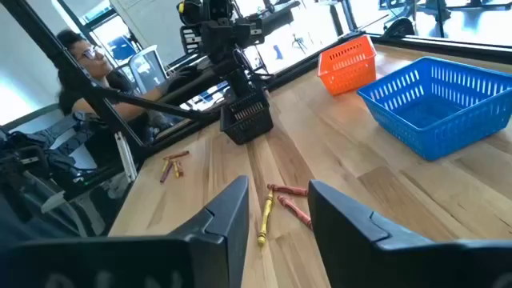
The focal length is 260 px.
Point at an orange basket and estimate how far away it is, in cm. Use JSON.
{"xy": [334, 60], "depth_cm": 62.1}
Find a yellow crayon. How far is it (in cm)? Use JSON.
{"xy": [262, 235], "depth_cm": 31.3}
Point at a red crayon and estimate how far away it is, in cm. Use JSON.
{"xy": [286, 203], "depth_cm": 33.8}
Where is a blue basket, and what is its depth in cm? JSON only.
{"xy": [438, 103], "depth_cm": 36.1}
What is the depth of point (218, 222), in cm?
6.6
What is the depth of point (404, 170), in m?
0.301
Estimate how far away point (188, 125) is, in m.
0.786
